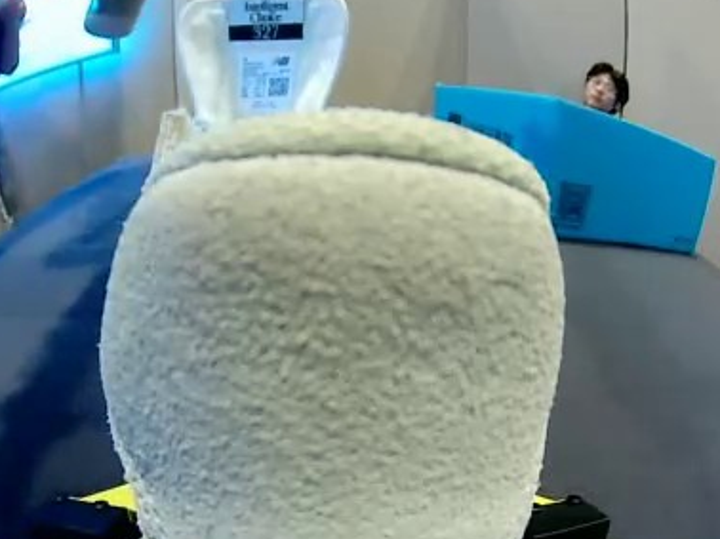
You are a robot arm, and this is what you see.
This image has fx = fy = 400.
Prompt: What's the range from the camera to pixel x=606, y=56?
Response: 57.2 inches

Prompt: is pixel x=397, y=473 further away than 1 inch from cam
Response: Yes

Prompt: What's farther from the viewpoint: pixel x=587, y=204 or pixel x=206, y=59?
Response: Pixel x=587, y=204

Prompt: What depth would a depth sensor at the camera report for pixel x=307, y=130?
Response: 1.9 inches

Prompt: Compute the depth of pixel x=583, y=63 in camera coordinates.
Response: 59.1 inches

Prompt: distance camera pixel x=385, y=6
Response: 55.5 inches

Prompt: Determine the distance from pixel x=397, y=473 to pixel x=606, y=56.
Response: 84.0 inches

